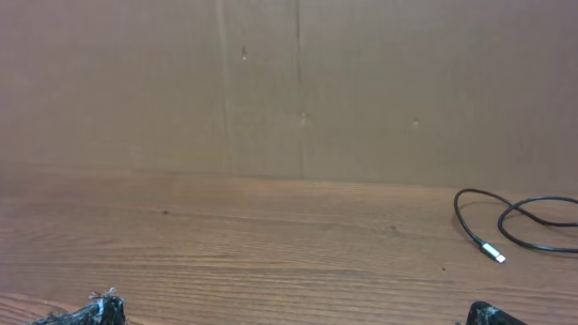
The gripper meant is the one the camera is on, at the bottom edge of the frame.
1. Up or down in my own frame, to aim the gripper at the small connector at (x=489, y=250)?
Down
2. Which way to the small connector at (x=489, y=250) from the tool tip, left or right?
Right
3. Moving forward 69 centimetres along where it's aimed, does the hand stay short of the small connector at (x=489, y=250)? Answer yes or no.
No
